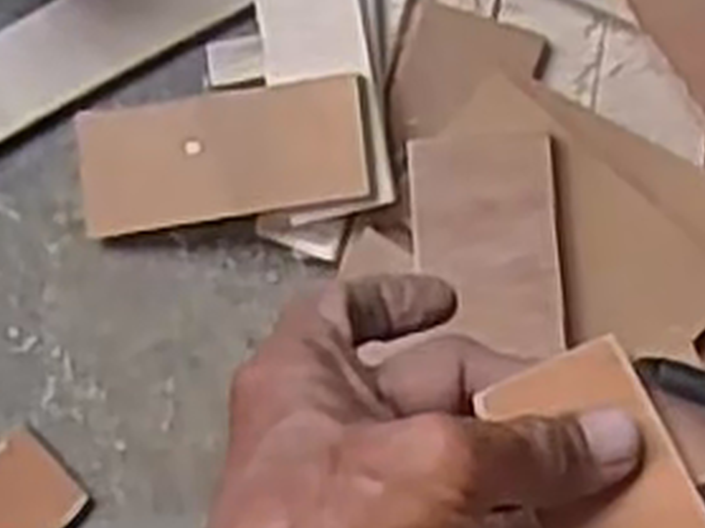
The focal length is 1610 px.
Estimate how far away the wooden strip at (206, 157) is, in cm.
56.5
